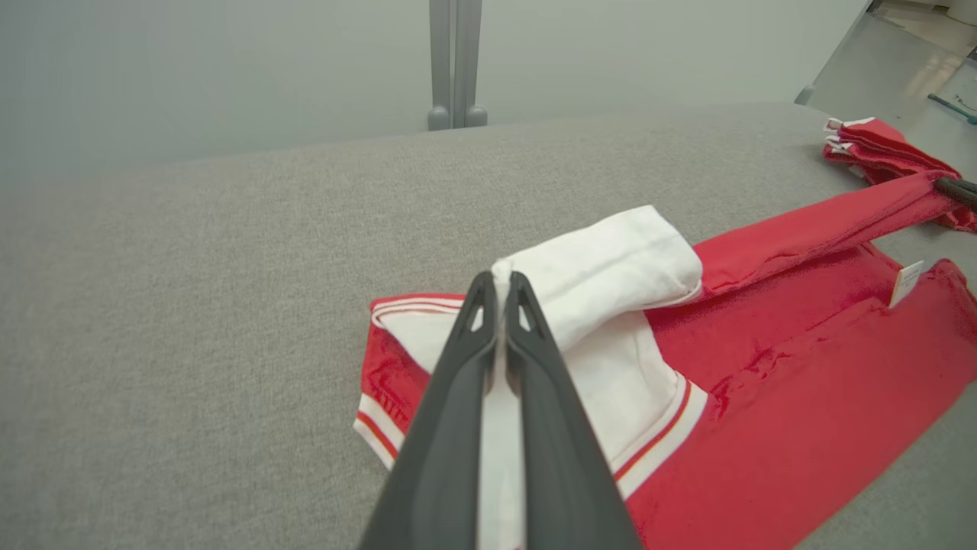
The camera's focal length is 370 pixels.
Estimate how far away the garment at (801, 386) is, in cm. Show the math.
Real size: about 16.4 cm
Edge pixels: (749, 226), (840, 505)
Size in the image = sqrt((840 - 749)^2 + (505 - 226)^2) = 293 px
Distance from the camera = focal length * real size / size in the image = 370 * 16.4 / 293 = 20.7 cm
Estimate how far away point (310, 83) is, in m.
0.570
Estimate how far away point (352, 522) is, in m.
0.161
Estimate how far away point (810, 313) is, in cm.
25.7
